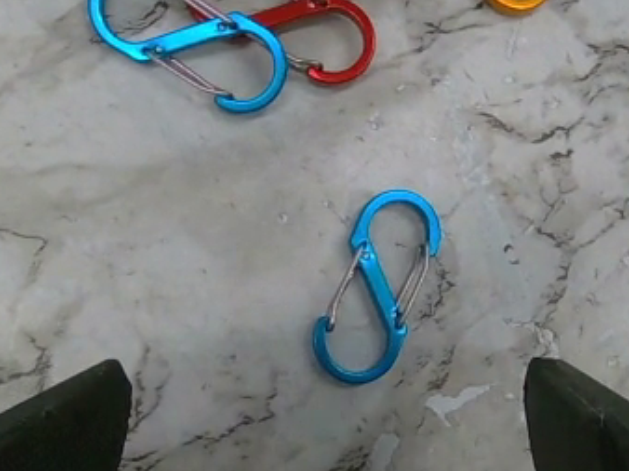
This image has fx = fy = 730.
<question>how far away is the blue carabiner at pixel column 378, row 285 from the camera in this shot
Round it.</question>
<answer>18 centimetres</answer>
<question>what depth is the spot at pixel column 79, row 354 at
Round it.</question>
<answer>18 centimetres</answer>
<question>I need to know: is the spot at pixel column 540, row 118 over 35 centimetres from the camera?</question>
<answer>no</answer>
<question>Where along the depth axis is the spot at pixel column 587, row 326, counting from the camera? Round it.</question>
<answer>20 centimetres</answer>
<question>what depth is the spot at pixel column 583, row 129 at
Round it.</question>
<answer>20 centimetres</answer>
